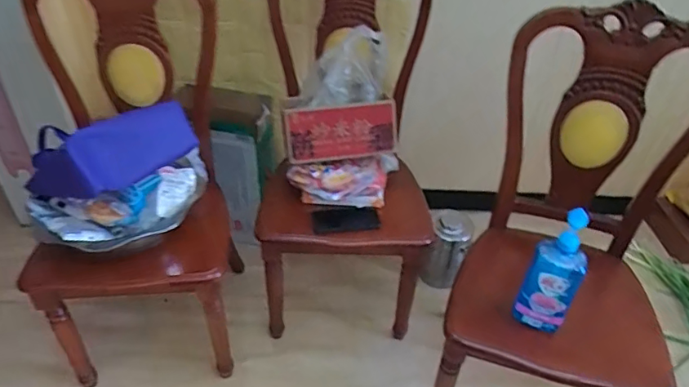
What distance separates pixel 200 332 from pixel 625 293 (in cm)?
112.3

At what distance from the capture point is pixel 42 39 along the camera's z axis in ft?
3.91

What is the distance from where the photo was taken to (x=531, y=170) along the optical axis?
1241 millimetres

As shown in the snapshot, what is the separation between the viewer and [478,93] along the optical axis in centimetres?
190.7

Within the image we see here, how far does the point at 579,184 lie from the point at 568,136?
124 millimetres

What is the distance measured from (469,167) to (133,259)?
126.7 centimetres

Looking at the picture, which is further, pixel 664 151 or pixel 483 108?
pixel 483 108

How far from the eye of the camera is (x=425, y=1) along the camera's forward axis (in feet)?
4.31

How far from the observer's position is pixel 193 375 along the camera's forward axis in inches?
54.73

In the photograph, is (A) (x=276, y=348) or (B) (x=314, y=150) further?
(A) (x=276, y=348)

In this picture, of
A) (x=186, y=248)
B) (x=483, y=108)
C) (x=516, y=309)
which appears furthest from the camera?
(x=483, y=108)

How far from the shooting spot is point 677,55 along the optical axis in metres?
1.00

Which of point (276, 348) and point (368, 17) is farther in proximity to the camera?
point (276, 348)

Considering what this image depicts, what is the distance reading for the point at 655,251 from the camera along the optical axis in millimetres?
1811

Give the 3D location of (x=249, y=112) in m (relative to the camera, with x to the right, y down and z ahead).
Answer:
(-0.296, -0.253, 1.580)

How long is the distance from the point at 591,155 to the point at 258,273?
105.9cm

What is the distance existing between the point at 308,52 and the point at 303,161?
49.7cm

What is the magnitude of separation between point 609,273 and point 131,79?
4.053 ft

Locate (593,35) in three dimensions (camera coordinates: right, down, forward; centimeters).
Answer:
(51.6, -32.8, 105.3)

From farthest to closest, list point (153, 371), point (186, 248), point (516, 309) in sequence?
point (153, 371) → point (186, 248) → point (516, 309)

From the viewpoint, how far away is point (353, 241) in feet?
4.03

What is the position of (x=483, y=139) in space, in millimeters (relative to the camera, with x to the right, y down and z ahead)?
(529, -206, 1928)

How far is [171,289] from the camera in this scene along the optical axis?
1.11 metres
